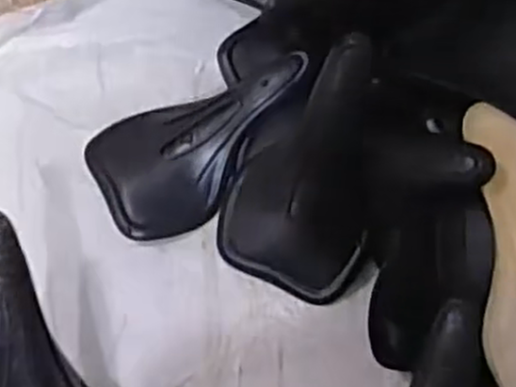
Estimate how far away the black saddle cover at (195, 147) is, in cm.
63.7
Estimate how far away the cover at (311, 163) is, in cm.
59.1
